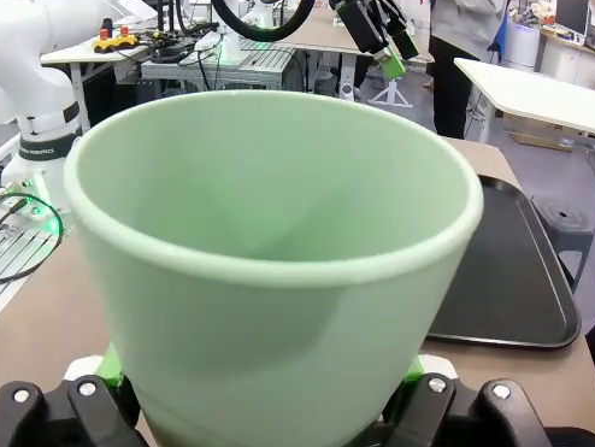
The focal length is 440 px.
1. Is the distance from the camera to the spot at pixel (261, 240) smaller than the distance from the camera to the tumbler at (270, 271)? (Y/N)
N.
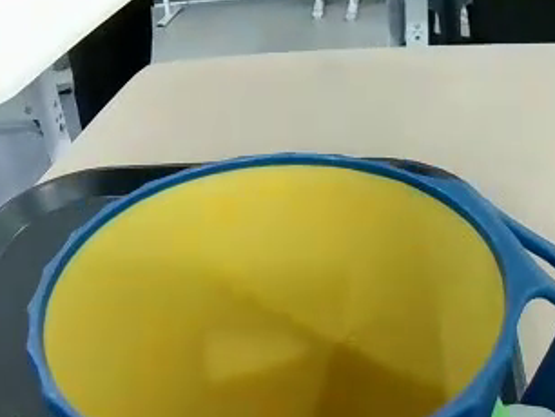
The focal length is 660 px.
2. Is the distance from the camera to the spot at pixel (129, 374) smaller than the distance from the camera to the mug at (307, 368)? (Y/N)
Y.
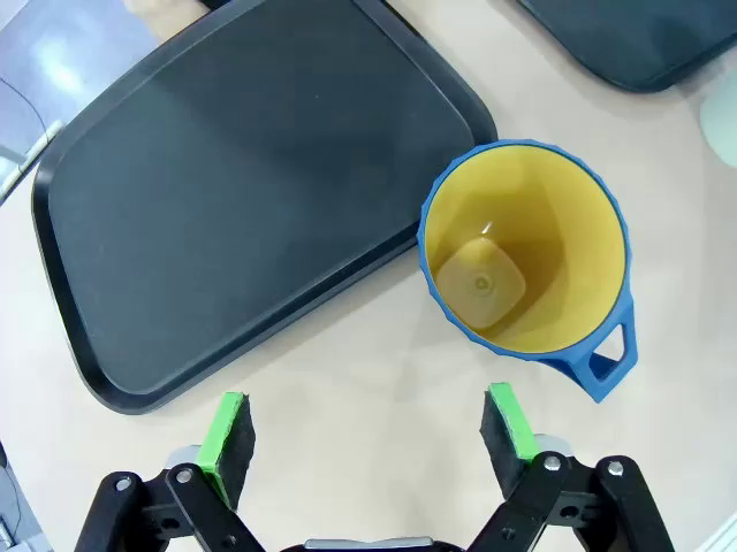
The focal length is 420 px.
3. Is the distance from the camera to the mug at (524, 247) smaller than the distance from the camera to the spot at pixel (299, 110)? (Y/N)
Y.
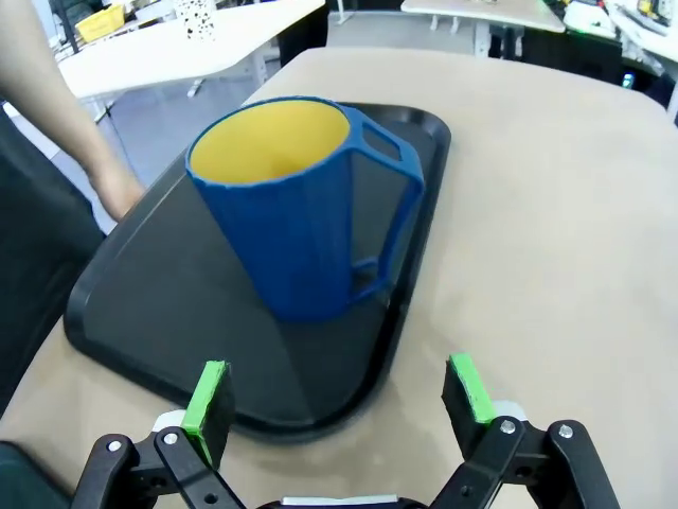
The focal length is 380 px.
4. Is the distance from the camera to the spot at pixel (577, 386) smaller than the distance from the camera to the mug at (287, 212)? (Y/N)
N.
